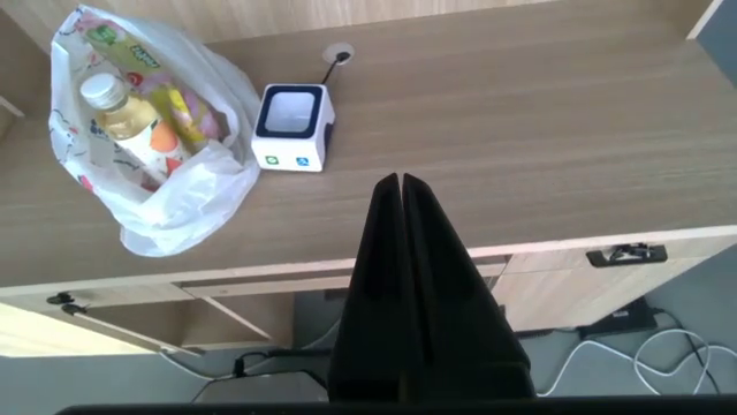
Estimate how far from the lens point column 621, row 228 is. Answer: Approximately 44.3 cm.
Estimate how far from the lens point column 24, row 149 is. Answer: Approximately 62.8 cm.
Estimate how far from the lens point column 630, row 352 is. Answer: Approximately 101.1 cm.
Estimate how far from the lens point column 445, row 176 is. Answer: Approximately 50.6 cm.
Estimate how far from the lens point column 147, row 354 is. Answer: Approximately 113.5 cm.
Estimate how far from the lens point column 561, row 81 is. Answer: Approximately 57.6 cm.
